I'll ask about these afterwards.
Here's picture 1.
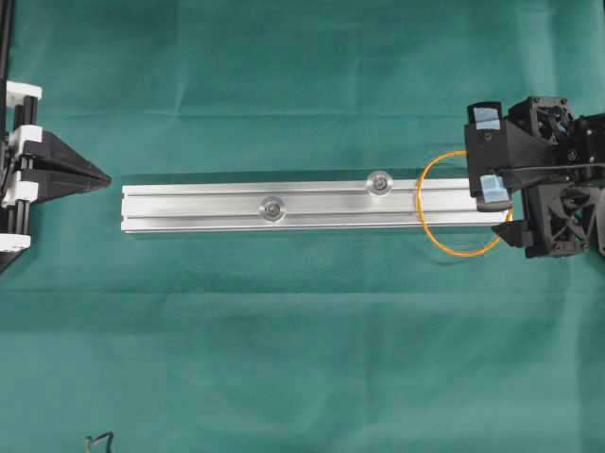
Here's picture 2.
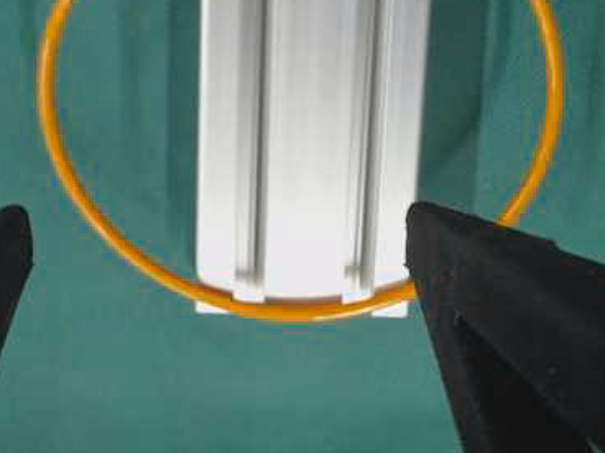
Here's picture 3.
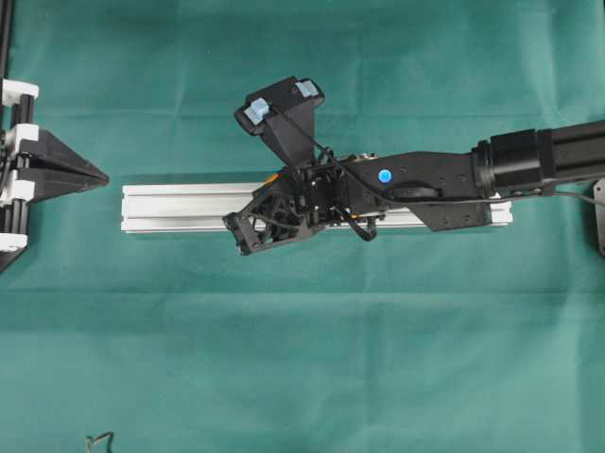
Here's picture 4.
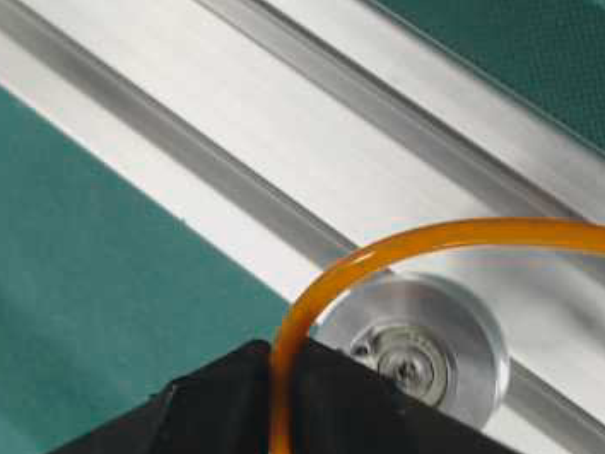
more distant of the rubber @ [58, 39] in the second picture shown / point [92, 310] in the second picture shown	point [92, 310] in the second picture shown
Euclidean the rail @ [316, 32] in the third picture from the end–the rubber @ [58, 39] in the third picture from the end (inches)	2.9
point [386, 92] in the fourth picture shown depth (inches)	8.7
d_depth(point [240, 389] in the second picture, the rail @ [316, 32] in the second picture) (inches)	3.1
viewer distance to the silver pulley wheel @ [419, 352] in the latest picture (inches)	7.0
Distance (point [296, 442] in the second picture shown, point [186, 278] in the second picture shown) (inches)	2.9
